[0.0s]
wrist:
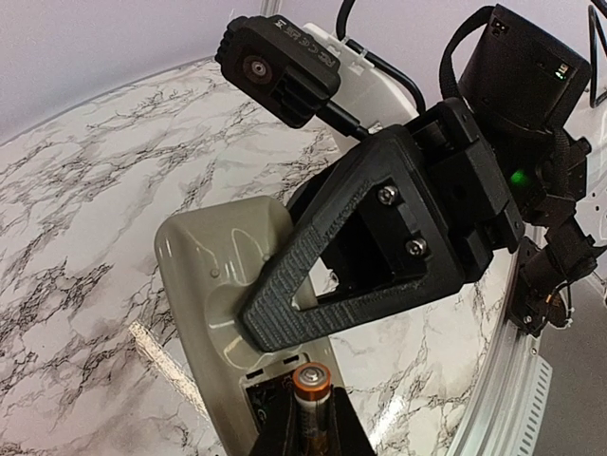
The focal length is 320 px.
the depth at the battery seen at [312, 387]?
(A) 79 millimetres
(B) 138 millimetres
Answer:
(A)
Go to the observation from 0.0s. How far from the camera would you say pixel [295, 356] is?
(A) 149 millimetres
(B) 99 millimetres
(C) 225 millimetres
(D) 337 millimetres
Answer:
(B)
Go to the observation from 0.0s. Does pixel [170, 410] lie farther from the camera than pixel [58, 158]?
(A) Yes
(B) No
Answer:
(B)
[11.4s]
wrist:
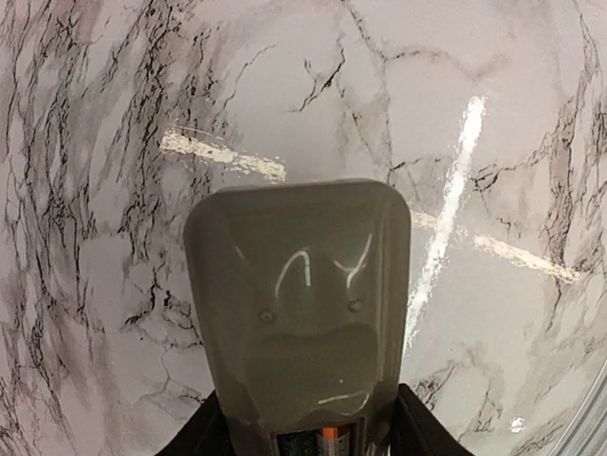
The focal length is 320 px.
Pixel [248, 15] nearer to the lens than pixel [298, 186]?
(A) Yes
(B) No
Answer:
(B)
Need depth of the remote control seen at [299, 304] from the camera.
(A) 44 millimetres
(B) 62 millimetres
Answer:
(B)
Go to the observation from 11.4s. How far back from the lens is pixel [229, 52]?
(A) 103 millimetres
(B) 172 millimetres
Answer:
(A)
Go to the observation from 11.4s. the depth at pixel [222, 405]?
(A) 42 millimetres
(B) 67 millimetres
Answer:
(B)
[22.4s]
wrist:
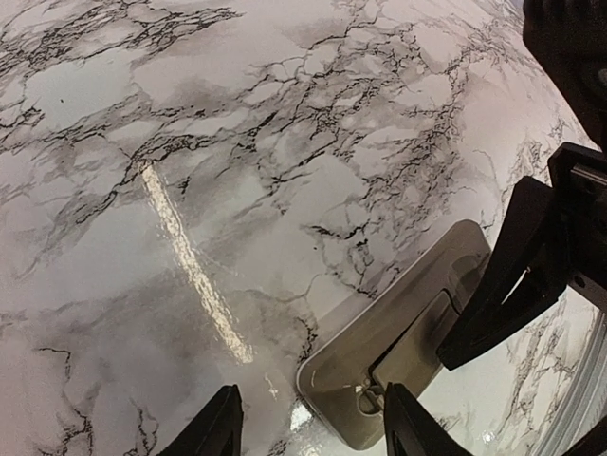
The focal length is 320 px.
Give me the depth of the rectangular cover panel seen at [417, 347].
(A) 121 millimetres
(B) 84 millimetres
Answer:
(A)
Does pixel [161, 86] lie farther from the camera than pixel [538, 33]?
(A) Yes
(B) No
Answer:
(A)
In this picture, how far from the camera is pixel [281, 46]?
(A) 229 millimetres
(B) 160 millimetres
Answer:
(B)
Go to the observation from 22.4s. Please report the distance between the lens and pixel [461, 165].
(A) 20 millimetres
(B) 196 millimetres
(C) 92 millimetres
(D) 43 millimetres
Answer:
(B)
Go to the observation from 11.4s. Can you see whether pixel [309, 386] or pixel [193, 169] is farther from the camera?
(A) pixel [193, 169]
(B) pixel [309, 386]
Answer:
(A)
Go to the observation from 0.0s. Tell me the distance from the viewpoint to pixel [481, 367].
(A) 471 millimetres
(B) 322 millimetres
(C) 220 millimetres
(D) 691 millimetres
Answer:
(B)
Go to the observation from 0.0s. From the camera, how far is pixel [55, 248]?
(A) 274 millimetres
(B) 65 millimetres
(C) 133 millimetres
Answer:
(A)
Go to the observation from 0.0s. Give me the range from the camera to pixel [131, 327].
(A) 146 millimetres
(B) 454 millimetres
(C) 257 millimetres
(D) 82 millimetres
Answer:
(C)
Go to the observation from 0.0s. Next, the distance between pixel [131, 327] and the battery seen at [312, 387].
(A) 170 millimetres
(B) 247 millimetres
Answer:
(B)
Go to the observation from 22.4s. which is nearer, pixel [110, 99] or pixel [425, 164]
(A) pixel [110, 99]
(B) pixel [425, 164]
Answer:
(A)
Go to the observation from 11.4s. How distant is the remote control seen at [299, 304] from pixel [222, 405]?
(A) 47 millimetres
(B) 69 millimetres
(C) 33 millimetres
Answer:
(C)
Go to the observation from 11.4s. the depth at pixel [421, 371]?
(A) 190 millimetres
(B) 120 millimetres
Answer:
(B)
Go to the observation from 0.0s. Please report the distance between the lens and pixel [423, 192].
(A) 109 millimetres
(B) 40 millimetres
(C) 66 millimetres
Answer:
(A)
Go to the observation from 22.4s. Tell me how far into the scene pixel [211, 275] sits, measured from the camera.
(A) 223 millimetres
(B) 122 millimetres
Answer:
(B)
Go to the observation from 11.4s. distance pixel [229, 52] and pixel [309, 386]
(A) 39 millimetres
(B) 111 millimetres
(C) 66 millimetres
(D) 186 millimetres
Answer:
(B)
